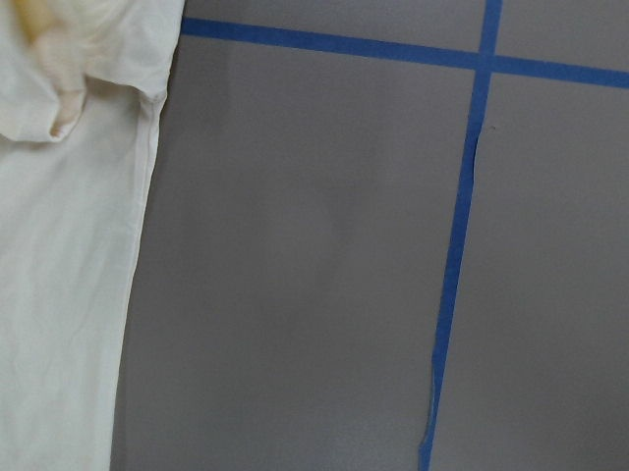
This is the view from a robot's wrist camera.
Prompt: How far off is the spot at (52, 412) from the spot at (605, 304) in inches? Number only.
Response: 14.5

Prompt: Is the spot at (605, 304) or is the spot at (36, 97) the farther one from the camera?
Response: spot at (605, 304)

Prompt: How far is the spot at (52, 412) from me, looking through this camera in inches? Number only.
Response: 11.5

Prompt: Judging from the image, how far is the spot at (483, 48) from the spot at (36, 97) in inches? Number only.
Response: 10.4

